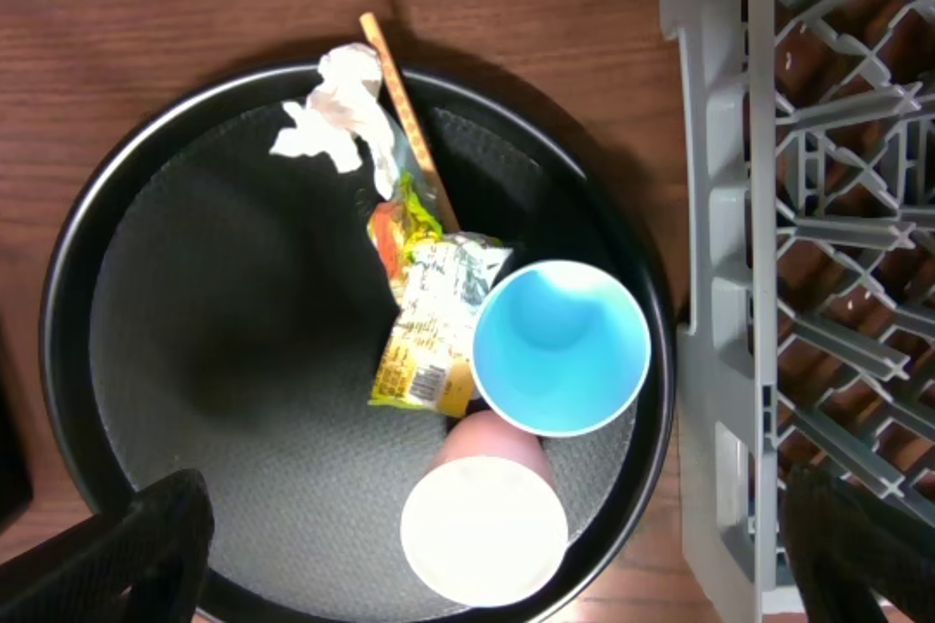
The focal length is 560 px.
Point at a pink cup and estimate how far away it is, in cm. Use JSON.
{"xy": [483, 520], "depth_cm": 25.7}
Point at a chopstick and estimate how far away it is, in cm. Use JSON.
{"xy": [371, 28], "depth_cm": 26.8}
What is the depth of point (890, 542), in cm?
7.0
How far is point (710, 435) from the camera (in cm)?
28.2
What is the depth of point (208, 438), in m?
0.35
